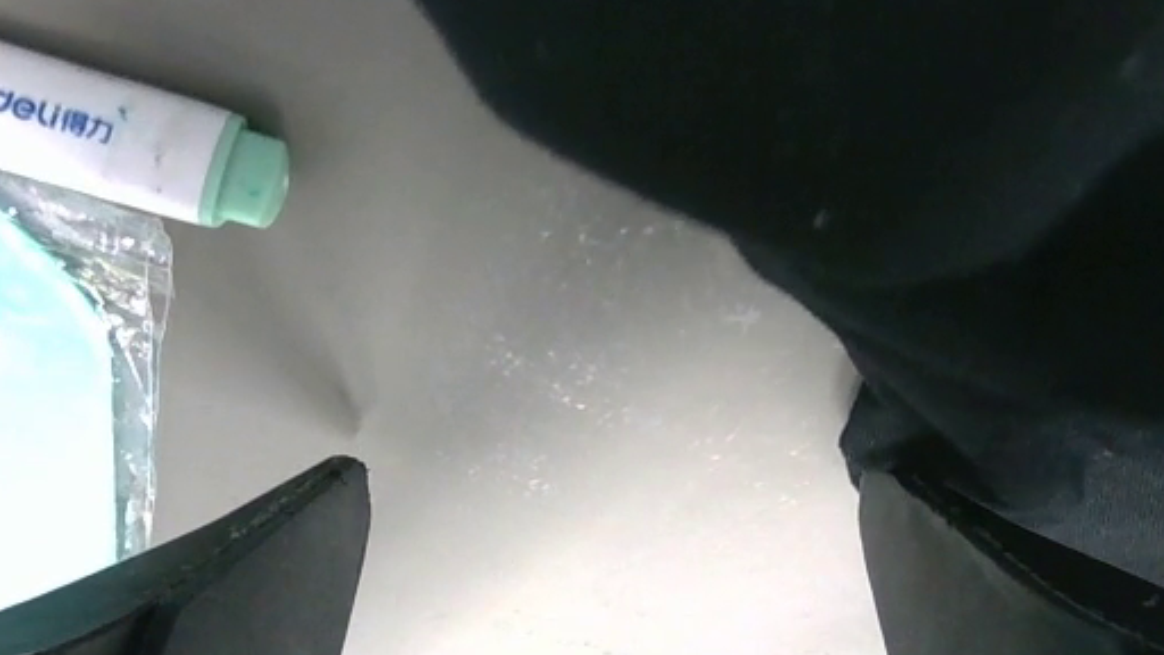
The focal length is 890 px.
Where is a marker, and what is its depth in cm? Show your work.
Position in the image: (51, 110)
Edges: (50, 183), (85, 68)
Size in the image = √((85 − 50)² + (183 − 68)²) = 120 px
Actual size ≈ 1.3 cm
Depth = focal length × actual size / size in the image = 890 × 1.3 / 120 = 9.6 cm
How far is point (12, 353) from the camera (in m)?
0.141
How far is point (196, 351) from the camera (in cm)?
13.8
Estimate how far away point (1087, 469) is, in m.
0.127
